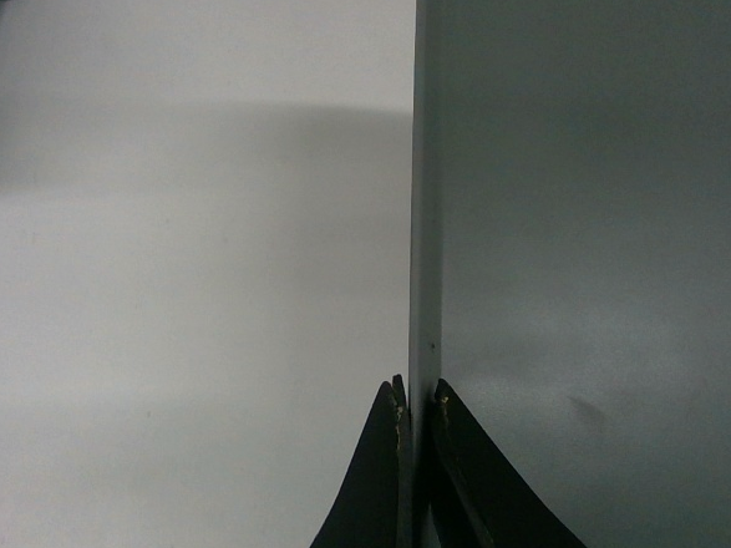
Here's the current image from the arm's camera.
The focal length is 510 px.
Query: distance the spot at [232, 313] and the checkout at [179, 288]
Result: roughly 3.1 centimetres
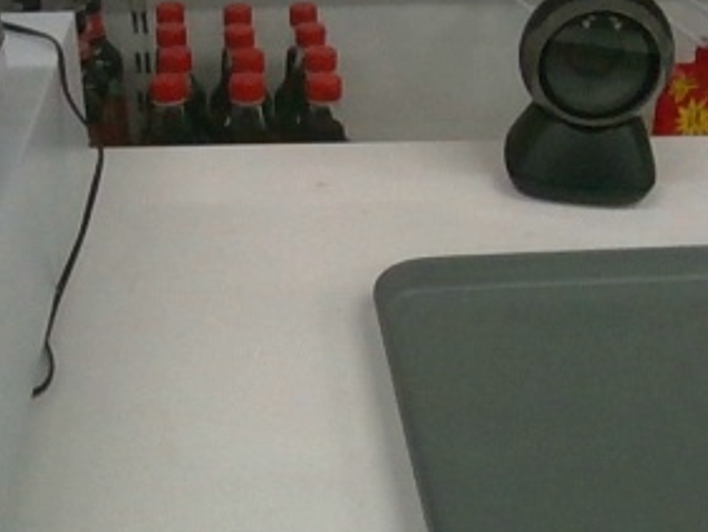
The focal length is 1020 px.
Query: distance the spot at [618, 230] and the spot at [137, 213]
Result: roughly 29.7 centimetres
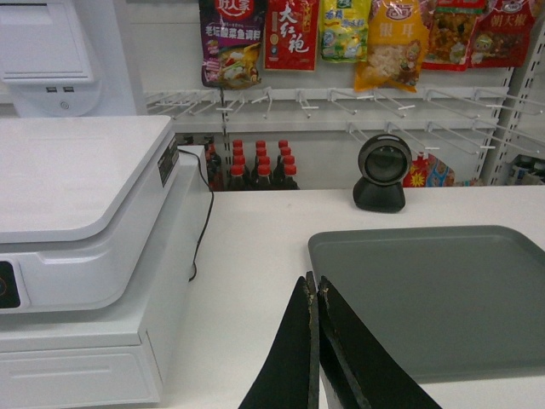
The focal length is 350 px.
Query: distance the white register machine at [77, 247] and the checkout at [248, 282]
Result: roughly 25.9 centimetres
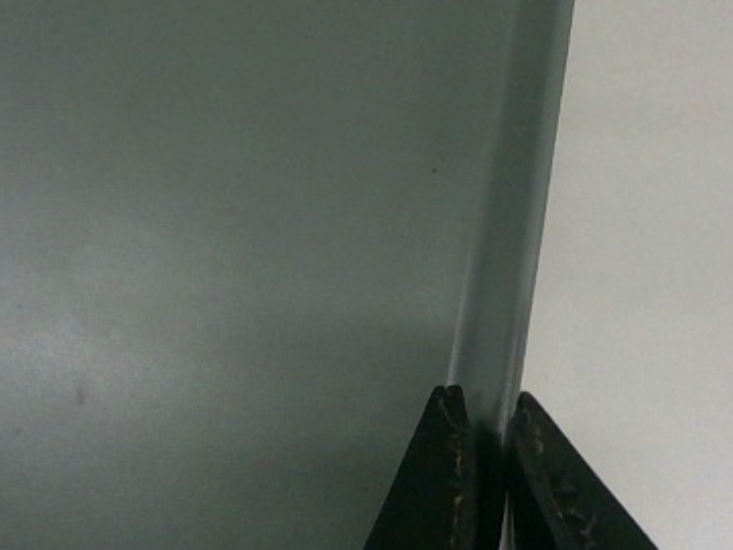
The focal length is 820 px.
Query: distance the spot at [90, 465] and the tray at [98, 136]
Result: roughly 5.1 centimetres
